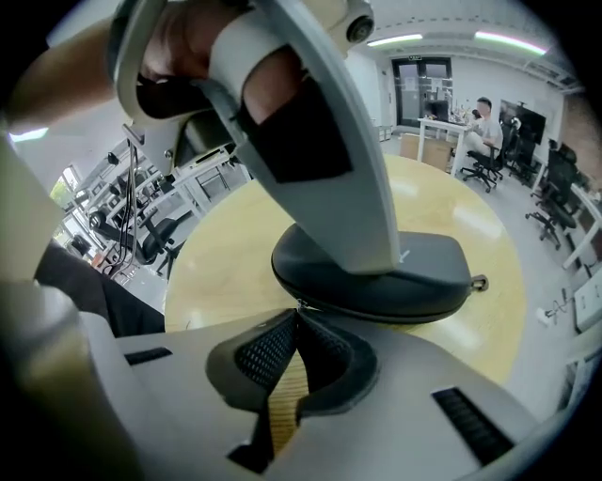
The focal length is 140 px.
Kindly provide the distance between point (378, 202) and point (182, 253). Measure in meters.
Answer: 0.367 m
Please give distance of point (385, 206) from point (213, 171). Measure in meters.
Answer: 3.690 m
Tell me the distance from the viewpoint to point (182, 253). Measure in meters.
Answer: 0.263 m
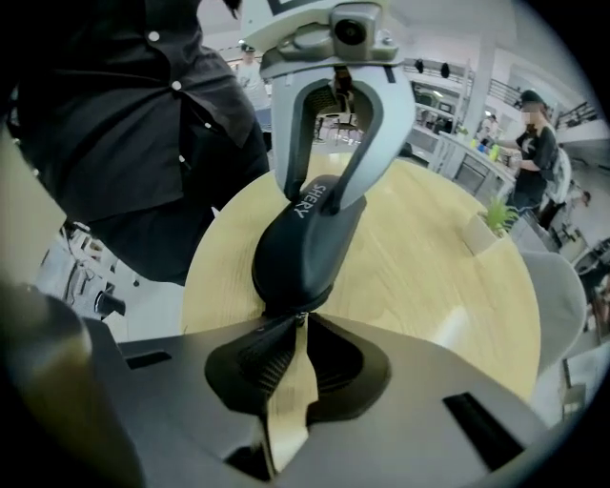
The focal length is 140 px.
Kindly provide the distance between point (275, 194) and the case at (305, 244). Measure in meters.
Answer: 0.161 m
Please give distance of point (294, 269) from point (425, 254). Measure in meters.
Answer: 0.167 m
Tell me the distance from the viewpoint to point (294, 269). Measure in meters.
Answer: 0.094 m
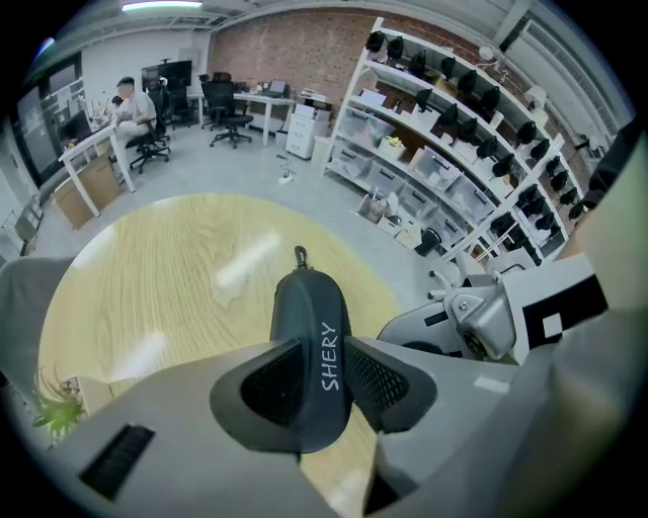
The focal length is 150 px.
Kindly provide the distance between point (207, 137) and point (191, 174). Measure in meters.
Answer: 1.611 m
Please give distance of point (443, 214) from point (422, 287). Measure in meters.
Answer: 0.857 m
Tell me the distance from the viewpoint to point (349, 144). Measure in meters.
Answer: 1.570 m
